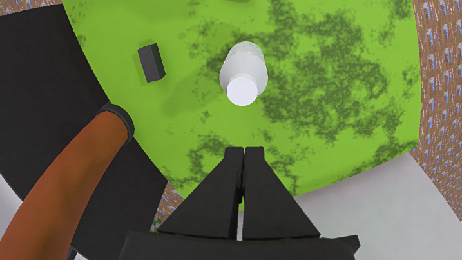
> What advance is still needed to bring the fingertips level with the bottle located at x=243, y=73? No need to be exact.
11 cm
> Would you say the block located at x=151, y=62 is less than 11 cm from the gripper's fingertips? (Y/N)
N
> Does pointing the jaws straight at the bottle located at x=243, y=73 require an upward or a downward shift in the gripper camera image?
Up
